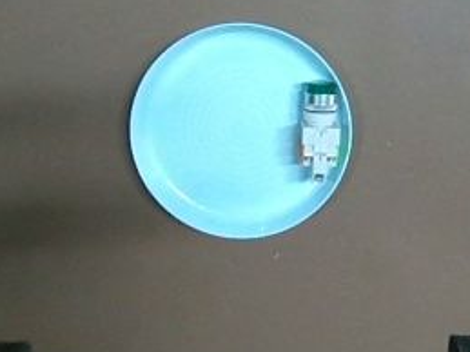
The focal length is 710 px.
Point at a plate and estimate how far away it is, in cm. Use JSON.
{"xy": [218, 144], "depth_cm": 60.0}
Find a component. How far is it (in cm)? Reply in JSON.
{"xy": [322, 136], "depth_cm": 56.9}
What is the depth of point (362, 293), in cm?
63.0
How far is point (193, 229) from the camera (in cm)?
61.7
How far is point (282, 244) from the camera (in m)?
0.621
